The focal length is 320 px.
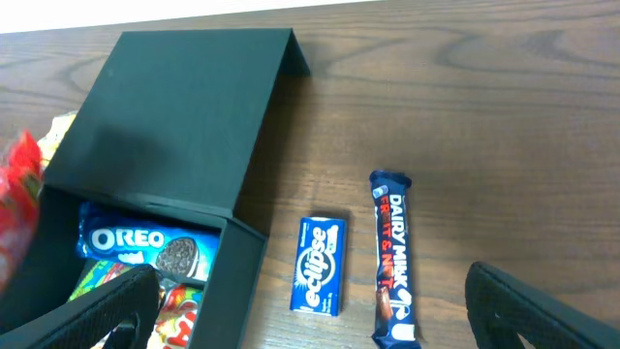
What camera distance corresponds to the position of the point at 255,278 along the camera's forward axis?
28.5cm

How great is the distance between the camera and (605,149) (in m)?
0.262

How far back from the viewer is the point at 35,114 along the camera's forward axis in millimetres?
452

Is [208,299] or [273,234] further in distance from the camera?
[273,234]

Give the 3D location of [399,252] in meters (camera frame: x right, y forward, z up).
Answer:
(0.072, 0.244, -0.062)

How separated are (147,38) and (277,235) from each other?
9.68 inches

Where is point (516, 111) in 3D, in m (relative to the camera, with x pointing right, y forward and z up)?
(0.196, 0.292, 0.057)

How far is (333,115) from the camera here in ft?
1.101

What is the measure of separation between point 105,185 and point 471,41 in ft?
1.259

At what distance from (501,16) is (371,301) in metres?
0.324

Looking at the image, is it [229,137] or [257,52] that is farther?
[257,52]

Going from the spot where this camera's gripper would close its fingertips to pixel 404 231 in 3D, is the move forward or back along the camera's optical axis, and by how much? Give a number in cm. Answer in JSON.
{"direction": "forward", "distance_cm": 15.5}

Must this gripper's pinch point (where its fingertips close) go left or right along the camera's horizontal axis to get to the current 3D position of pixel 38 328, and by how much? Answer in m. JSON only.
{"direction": "left", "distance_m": 0.052}

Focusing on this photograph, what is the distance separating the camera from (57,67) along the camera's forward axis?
1.584 feet

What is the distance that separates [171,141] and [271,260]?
13.8 cm

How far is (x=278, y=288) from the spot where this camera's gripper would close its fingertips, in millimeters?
200

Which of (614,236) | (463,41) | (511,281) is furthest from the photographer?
(463,41)

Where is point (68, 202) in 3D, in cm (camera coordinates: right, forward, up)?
(-23.3, 30.3, -2.8)

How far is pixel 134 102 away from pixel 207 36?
9.5 cm

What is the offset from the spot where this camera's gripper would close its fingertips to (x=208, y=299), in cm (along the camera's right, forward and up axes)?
(-6.8, 12.2, -5.3)

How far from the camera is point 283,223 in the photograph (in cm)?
30.3

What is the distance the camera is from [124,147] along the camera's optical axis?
27.6cm

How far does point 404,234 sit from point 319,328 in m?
0.106

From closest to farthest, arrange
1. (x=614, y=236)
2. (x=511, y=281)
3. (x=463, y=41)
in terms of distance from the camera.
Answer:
(x=511, y=281)
(x=614, y=236)
(x=463, y=41)

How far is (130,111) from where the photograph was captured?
0.957ft

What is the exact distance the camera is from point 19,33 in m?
0.546

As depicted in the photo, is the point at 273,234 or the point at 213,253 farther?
the point at 273,234
